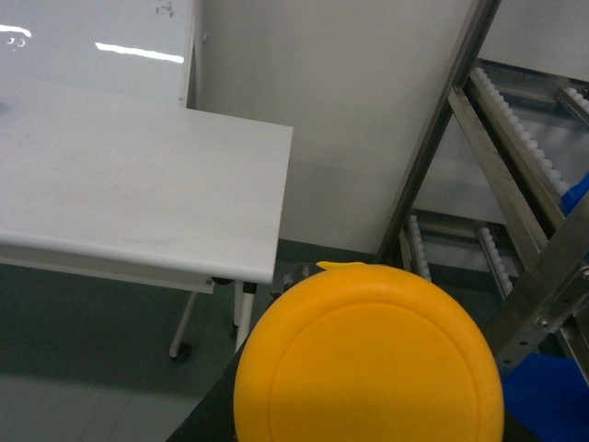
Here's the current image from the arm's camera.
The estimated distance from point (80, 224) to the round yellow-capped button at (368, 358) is 0.518 m.
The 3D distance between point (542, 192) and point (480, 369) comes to 0.691 m.
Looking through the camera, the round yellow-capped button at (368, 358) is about 0.060 m away.
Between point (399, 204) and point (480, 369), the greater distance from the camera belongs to point (399, 204).
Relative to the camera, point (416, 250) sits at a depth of 1.231 m.
